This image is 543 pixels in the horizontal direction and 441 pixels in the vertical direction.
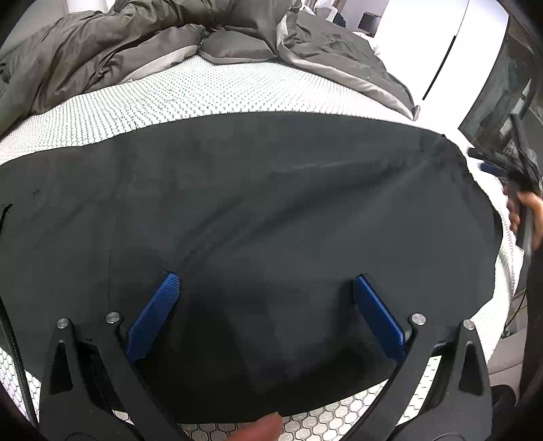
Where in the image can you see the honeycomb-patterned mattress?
(203, 91)

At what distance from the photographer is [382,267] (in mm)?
150

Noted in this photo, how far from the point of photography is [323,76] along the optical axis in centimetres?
45.8

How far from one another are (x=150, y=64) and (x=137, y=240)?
435 mm

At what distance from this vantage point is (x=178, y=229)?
147mm

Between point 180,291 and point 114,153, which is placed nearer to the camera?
point 180,291

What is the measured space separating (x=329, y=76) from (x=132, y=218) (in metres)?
0.557

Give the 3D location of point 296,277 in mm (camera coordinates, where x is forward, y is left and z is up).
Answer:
(138, -21, -40)

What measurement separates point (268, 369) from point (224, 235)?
97 mm

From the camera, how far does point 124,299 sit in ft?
0.374

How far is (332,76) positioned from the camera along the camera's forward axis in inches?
17.45

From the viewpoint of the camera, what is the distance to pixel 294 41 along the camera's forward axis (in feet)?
1.425

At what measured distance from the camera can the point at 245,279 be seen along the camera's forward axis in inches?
5.25

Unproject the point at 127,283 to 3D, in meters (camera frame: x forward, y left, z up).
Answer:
(0.120, 0.099, -0.046)

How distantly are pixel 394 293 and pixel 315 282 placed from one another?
7.2 cm

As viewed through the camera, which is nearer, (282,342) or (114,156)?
(282,342)

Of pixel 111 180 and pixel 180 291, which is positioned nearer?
pixel 180 291

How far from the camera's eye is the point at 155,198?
0.157 m
